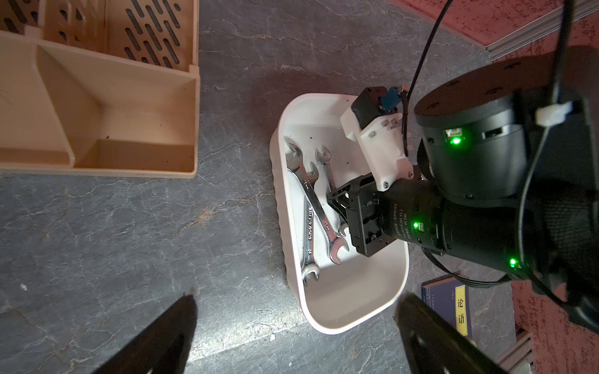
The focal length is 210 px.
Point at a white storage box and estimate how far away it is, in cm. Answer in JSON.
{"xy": [356, 287], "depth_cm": 29.1}
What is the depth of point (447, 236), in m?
0.153
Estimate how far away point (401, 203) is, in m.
0.187
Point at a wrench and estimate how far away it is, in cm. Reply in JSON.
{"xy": [335, 242], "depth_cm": 30.3}
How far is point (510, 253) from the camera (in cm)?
12.4
